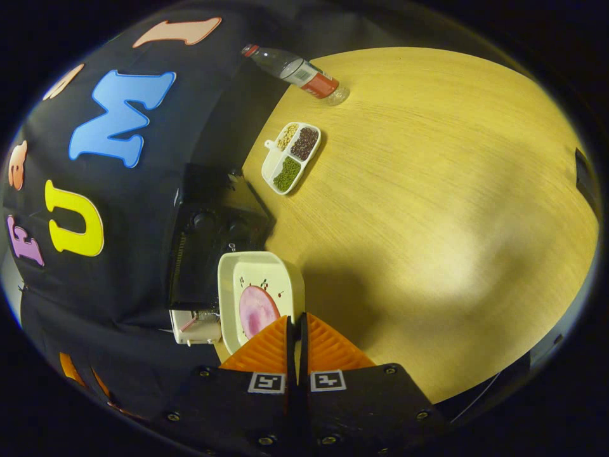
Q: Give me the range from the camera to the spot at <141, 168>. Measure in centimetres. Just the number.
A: 43
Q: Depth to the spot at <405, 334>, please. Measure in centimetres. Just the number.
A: 18
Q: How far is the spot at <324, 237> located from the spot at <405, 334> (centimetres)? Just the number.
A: 19
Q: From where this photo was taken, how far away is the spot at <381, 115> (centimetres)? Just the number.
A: 24
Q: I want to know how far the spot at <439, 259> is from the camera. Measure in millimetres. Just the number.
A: 170
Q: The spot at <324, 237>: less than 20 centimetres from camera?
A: No.
